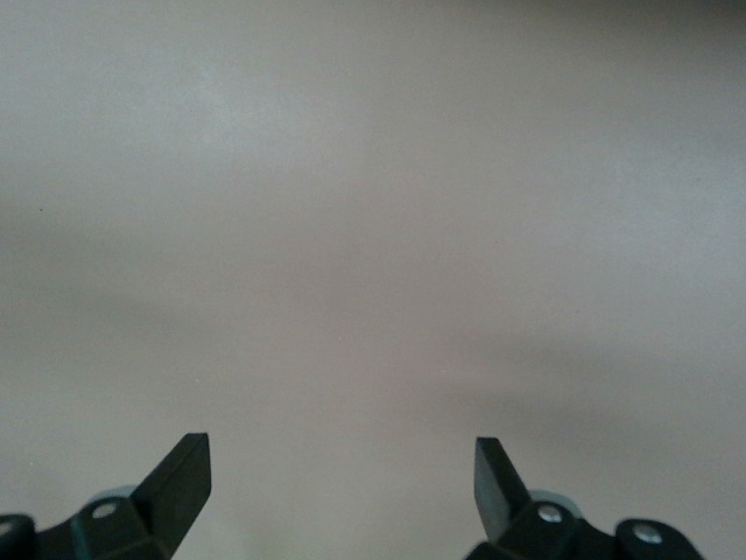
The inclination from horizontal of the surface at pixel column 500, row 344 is 0 degrees.
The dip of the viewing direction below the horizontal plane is 80 degrees.
